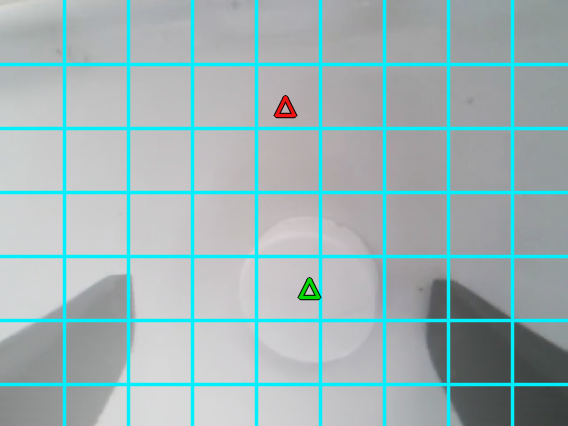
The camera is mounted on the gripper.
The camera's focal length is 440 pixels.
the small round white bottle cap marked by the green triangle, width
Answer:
3.8 cm.
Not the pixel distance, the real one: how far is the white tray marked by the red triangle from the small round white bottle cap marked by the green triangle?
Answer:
5.1 cm.
